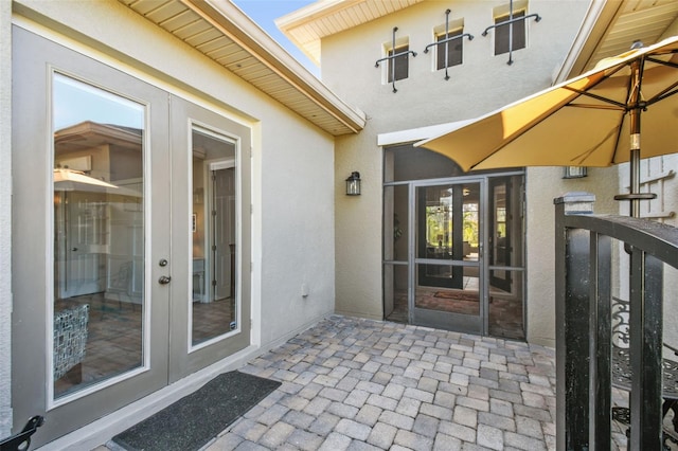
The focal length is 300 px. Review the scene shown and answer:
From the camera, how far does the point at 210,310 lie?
3049 millimetres

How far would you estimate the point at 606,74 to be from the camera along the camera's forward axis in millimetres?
1880

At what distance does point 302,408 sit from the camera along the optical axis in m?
2.46

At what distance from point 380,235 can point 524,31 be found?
11.2 ft

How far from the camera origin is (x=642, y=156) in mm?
2477

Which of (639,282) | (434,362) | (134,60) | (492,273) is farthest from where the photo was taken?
(492,273)

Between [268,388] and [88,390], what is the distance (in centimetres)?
135

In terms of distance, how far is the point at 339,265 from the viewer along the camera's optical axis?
507 centimetres

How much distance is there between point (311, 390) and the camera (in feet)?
8.93

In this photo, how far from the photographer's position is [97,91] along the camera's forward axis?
2215 mm

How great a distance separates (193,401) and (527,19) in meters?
5.87

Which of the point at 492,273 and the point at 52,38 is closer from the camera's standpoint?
the point at 52,38

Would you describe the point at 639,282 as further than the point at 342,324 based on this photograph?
No

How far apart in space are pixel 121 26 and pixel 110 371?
262 cm

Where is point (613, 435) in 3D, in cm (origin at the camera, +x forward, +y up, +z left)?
(213, -152, -198)

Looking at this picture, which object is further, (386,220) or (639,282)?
(386,220)

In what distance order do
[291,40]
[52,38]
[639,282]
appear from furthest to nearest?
[291,40], [52,38], [639,282]

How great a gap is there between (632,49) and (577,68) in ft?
6.68

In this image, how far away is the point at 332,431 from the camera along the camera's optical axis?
2186 mm

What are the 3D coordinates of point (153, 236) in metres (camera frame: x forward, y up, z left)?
(2.49, -0.09, 1.57)

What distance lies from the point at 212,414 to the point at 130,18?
3178mm

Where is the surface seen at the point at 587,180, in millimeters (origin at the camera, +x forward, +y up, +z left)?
(3545, 540, -2980)

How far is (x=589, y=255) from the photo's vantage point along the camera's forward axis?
1.11 meters
